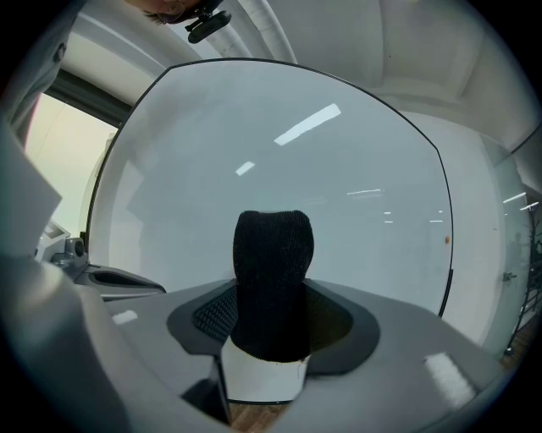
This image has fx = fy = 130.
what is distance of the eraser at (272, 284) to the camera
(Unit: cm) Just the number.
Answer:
9.5
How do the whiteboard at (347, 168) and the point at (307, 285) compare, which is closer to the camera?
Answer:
point at (307, 285)
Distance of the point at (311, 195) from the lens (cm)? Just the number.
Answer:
18.8
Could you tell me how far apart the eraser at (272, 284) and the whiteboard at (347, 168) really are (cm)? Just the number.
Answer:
22.9
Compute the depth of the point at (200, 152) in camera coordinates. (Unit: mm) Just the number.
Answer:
179
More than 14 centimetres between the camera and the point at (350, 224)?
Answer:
yes
